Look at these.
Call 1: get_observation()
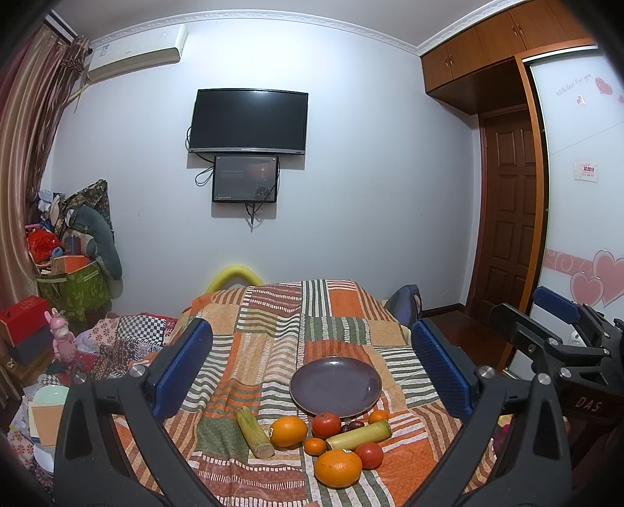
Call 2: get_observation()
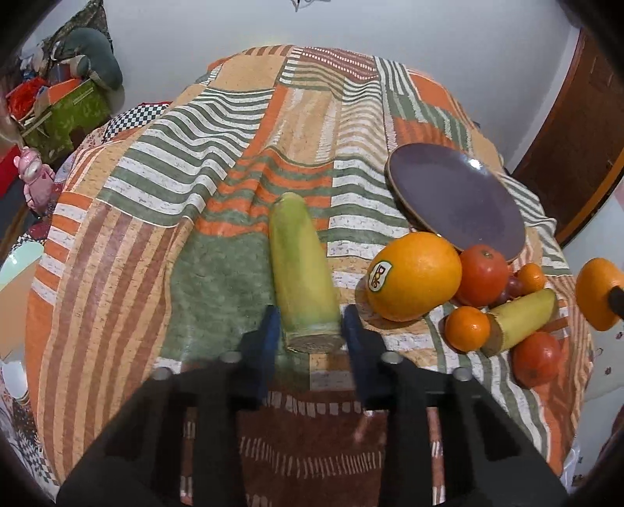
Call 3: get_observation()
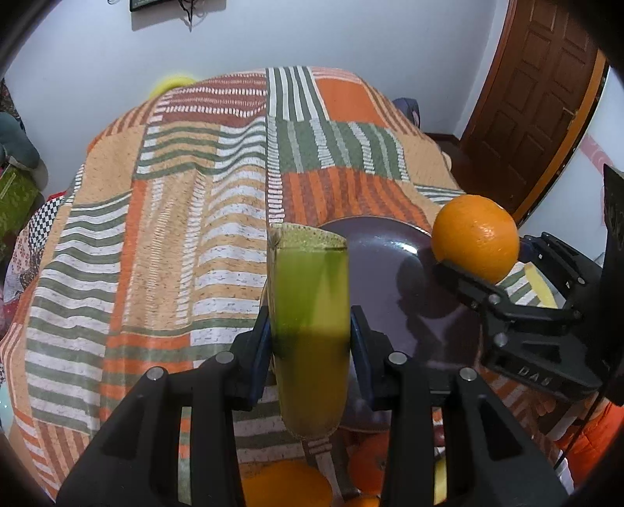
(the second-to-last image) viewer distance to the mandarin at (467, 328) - 0.4 feet
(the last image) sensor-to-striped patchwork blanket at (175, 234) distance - 0.7 feet
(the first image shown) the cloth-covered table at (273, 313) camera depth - 2.4 feet
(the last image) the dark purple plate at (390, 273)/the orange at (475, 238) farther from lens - the dark purple plate
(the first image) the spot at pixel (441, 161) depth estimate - 5.7 feet
